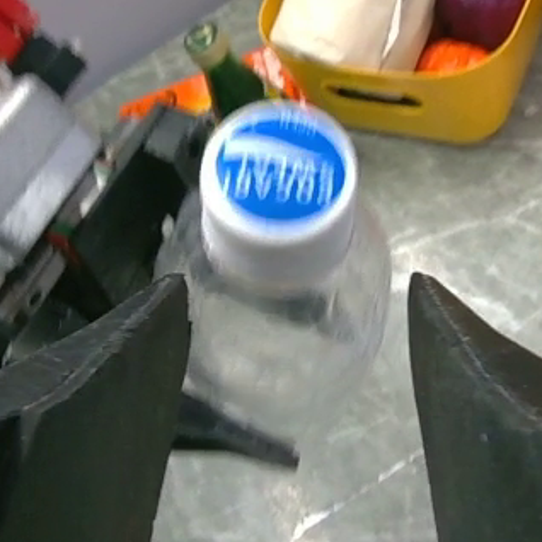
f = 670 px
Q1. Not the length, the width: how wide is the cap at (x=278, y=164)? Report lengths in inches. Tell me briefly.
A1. From the image, the width of the cap at (x=278, y=164) is estimated at 1.1 in.

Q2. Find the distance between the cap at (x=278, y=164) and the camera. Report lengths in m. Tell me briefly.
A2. Seen from the camera, the cap at (x=278, y=164) lies at a depth of 0.124 m.

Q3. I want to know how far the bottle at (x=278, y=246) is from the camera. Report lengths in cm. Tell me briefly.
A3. From where the picture was taken, the bottle at (x=278, y=246) is about 12.1 cm away.

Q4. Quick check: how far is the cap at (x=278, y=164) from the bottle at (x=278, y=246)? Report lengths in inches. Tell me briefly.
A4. As the crow flies, the cap at (x=278, y=164) to the bottle at (x=278, y=246) is 0.6 in.

